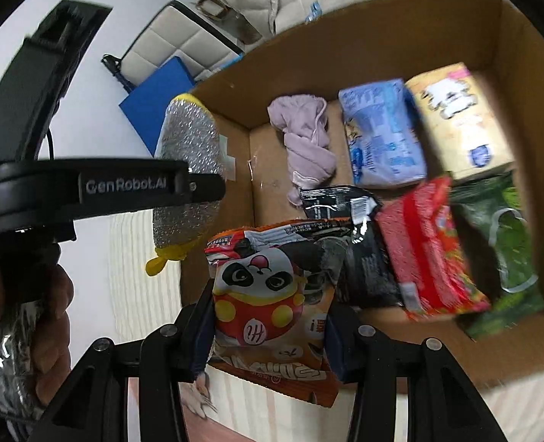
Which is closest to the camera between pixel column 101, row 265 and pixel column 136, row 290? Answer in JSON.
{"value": "pixel column 136, row 290"}
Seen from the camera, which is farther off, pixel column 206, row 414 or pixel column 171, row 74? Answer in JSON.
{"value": "pixel column 171, row 74"}
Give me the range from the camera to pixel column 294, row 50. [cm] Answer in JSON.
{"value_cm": 16.5}
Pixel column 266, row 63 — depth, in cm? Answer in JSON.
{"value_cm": 18.0}
